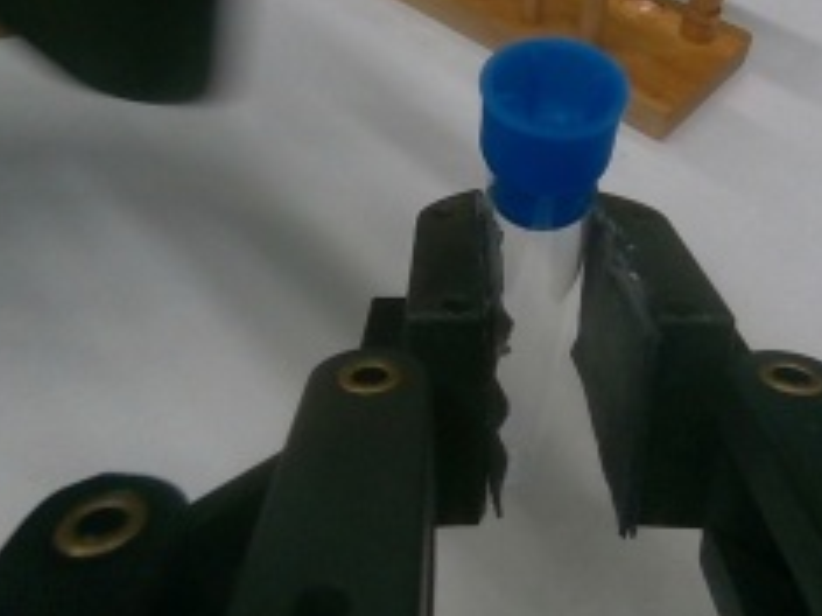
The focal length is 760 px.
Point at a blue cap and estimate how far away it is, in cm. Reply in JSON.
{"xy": [554, 127], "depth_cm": 7.1}
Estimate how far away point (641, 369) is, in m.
0.075
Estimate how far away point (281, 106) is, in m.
0.306
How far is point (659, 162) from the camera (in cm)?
28.6
